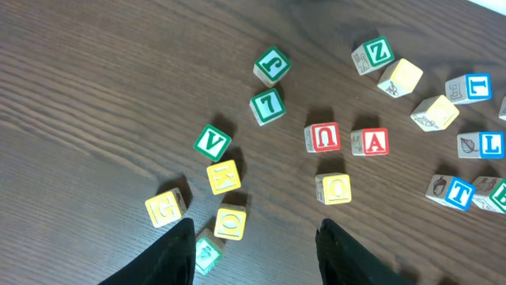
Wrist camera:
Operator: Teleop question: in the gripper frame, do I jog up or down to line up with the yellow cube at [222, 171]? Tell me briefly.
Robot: Go down.
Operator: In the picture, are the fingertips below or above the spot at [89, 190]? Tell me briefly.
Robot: The fingertips appear below the spot at [89, 190] in the picture.
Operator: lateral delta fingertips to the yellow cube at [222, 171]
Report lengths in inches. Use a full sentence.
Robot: In the left-right direction, the yellow cube at [222, 171] is displaced from the claw by 1.3 inches left.
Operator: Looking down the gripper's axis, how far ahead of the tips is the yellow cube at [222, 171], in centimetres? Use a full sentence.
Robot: In the pointing direction, the distance still to close between the jaws and the yellow cube at [222, 171] is 15.9 centimetres.
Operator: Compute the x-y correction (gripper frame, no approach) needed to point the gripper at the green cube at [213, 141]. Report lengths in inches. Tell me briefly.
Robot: Move 1.7 inches left and 1.8 inches down.
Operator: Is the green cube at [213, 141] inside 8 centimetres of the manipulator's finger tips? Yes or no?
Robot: No.
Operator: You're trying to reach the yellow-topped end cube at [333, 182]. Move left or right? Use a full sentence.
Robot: Relative to my fingers, the yellow-topped end cube at [333, 182] is on my right.
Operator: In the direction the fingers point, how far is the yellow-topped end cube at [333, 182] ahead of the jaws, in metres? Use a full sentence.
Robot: The approach-axis offset between the TCP and the yellow-topped end cube at [333, 182] is 0.160 metres.
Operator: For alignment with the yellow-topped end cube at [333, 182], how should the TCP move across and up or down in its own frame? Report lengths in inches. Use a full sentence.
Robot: It's 3.4 inches right and 3.5 inches down in the gripper's frame.
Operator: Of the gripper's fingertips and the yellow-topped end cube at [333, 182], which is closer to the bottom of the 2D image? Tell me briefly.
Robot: The gripper's fingertips are nearer the bottom of the 2D image than the yellow-topped end cube at [333, 182].
